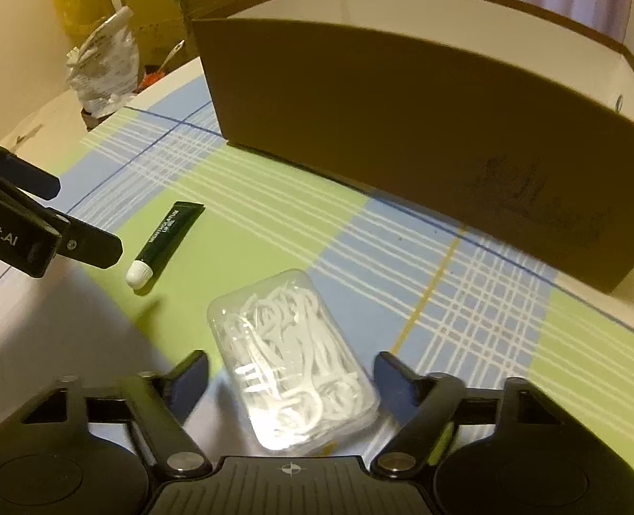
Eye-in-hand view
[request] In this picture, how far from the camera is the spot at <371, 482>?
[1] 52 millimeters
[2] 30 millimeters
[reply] 1
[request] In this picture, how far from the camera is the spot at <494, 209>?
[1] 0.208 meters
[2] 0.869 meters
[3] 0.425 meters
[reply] 1
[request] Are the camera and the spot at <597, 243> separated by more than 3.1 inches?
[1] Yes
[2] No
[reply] 1
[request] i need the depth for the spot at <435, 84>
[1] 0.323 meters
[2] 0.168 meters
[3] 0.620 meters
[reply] 2
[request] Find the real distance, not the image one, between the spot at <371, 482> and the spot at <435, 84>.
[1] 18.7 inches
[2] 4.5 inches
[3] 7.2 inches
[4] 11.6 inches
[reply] 3
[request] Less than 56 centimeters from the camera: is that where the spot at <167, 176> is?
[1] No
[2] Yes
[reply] 2
